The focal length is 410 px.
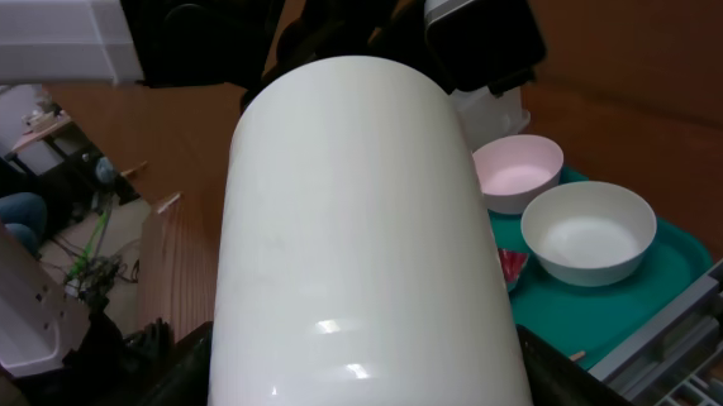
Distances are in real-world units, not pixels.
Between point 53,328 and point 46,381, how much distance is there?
0.063 m

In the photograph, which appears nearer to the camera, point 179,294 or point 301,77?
point 301,77

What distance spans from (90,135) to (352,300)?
0.962 m

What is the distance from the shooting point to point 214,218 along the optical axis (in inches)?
32.18

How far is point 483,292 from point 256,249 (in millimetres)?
41

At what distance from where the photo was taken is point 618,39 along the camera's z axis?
545 millimetres

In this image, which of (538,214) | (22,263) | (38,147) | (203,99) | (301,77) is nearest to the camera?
(301,77)

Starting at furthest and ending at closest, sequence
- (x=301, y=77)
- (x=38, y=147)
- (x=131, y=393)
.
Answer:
(x=38, y=147)
(x=301, y=77)
(x=131, y=393)

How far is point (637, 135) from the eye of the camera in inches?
21.17

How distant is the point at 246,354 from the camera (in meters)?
0.066

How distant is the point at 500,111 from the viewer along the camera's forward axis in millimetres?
608

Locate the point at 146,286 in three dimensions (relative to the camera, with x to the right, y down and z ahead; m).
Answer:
(-0.380, 0.148, 0.726)

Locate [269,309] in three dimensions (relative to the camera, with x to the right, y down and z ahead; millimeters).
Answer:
(-15, 17, 67)

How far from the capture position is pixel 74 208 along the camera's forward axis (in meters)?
3.252

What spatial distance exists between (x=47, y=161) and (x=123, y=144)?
297.2cm

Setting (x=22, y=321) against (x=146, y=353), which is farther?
(x=146, y=353)

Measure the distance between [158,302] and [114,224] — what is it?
271.0 centimetres

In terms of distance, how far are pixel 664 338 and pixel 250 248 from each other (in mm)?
303

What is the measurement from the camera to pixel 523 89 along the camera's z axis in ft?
2.381

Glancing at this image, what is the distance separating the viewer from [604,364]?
0.259 meters

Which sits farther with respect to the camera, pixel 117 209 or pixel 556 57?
pixel 117 209

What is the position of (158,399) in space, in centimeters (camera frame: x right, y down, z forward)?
(-3.2, 3.1, 6.4)

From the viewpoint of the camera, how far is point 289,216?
0.073 metres
